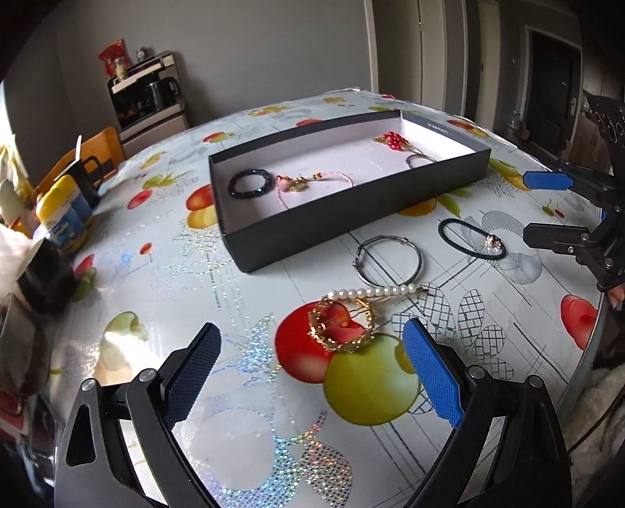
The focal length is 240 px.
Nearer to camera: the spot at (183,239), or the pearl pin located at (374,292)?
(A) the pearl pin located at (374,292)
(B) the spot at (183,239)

(A)

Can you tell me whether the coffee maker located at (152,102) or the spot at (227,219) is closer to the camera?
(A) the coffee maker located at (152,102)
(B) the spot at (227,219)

(B)

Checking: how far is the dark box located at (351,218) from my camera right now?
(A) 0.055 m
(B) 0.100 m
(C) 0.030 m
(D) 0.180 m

(D)

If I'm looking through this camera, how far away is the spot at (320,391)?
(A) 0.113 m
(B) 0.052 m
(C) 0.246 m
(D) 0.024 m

(A)

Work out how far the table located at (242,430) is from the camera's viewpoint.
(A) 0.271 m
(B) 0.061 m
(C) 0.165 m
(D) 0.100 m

(D)

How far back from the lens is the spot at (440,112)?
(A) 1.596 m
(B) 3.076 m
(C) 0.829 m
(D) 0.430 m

(D)

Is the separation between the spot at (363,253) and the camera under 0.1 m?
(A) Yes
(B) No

(B)

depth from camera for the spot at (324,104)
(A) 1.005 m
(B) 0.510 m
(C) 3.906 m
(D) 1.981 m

(B)

